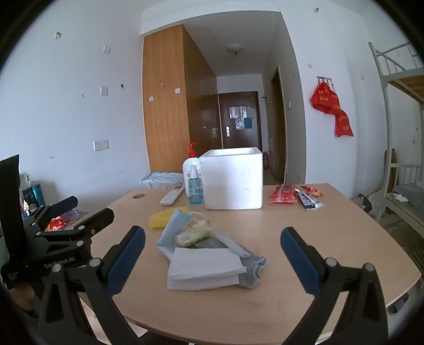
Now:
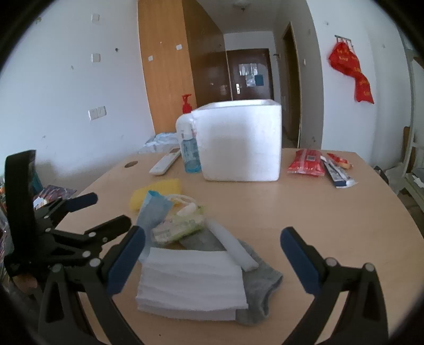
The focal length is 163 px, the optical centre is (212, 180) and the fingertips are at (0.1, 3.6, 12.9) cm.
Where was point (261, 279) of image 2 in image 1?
[253, 261]
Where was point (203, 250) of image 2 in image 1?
[212, 248]
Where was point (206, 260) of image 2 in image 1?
[215, 253]
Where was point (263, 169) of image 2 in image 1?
[250, 200]
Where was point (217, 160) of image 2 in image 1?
[216, 194]
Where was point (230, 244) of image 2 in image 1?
[230, 244]
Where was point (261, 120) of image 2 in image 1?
[248, 165]
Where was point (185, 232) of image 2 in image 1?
[200, 237]
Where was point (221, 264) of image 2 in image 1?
[225, 254]
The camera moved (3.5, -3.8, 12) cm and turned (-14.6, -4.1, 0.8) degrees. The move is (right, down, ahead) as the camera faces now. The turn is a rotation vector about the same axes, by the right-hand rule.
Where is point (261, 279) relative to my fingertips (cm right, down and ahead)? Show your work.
Same point in image 1: (253, 261)
Lens distortion: too large to triangulate
Depth by eye ~ 14.8 cm
Right of the camera ~ 5.4 cm
Down from the camera ~ 10.8 cm
From the fingertips = (right, down, depth) - fingertips = (5.4, 10.8, 14.8) - (0.1, 3.6, 12.9) = (5.3, 7.2, 1.9) cm
Between the fingers? no
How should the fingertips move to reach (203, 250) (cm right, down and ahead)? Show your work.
Same point in image 1: (212, 248)
Lens distortion: small
With the camera's turn undone = (212, 248) rotated by (14.6, 4.1, -0.8) degrees = (224, 203)
Parallax in y = 203 - 250 = -47 px
Pixels from centre = 203 - 180 = 23 px
Depth = (focal length * move down - pixels from centre * move ahead) / parallax = (163 * (-3.8) - 23 * 12) / (-47) = (-619.4 - 276) / (-47) = -895.4 / (-47) = 19.1 cm
Right of the camera ~ -1.1 cm
Down from the camera ~ 8.7 cm
From the fingertips = (right, down, depth) - fingertips = (-1.1, 8.7, 19.1) - (0.1, 3.6, 12.9) = (-1.2, 5.1, 6.2) cm
Between the fingers? no
